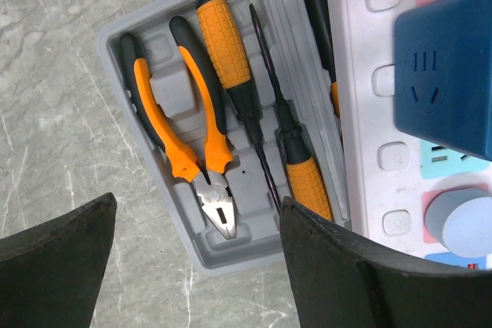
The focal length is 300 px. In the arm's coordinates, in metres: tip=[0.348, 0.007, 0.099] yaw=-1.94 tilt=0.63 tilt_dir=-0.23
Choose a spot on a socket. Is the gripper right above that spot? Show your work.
Socket: at (445, 162)
Spot straight below the gripper: (210, 167)
Gap right in the image ≈ 0.133 m
Gap up in the image ≈ 0.017 m
Image right, in the arm's axes = (cos(yaw), sin(yaw)) = (cos(-1.94), sin(-1.94)) = (-0.361, -0.933)
Image up, in the arm's axes = (-sin(yaw), cos(yaw)) = (0.933, -0.361)
Move = gap right * image right + gap up * image up = 0.133 * (-0.361, -0.933) + 0.017 * (0.933, -0.361) = (-0.032, -0.130) m
Goal = tip + move = (0.348, 0.007) + (-0.032, -0.130) = (0.316, -0.123) m
Distance to move = sqrt((-0.032)^2 + (-0.130)^2) = 0.134 m
Lined up (within 0.02 m)? 0.134 >= 0.02, so no
